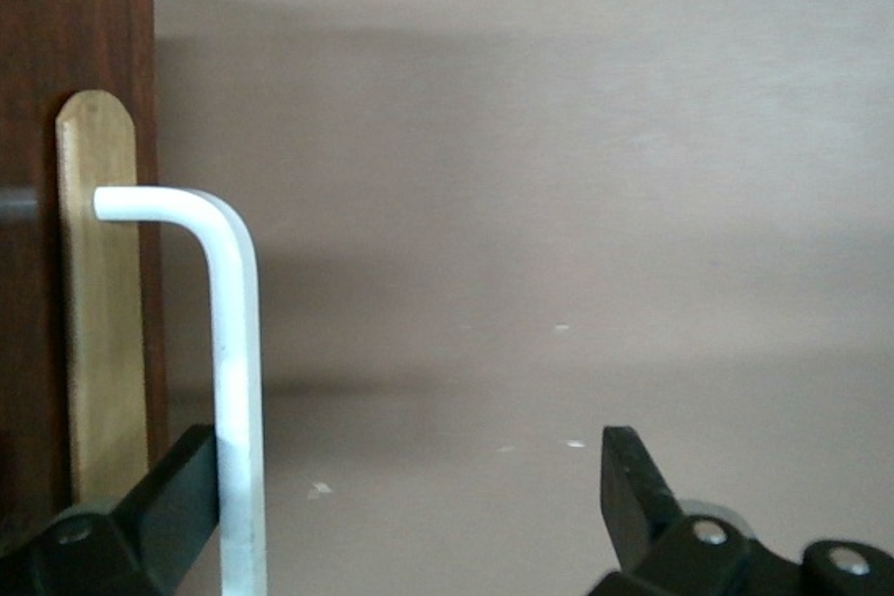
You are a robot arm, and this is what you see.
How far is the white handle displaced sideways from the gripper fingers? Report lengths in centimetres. left 4.5
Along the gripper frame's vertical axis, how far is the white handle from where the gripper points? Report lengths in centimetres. up 6.7
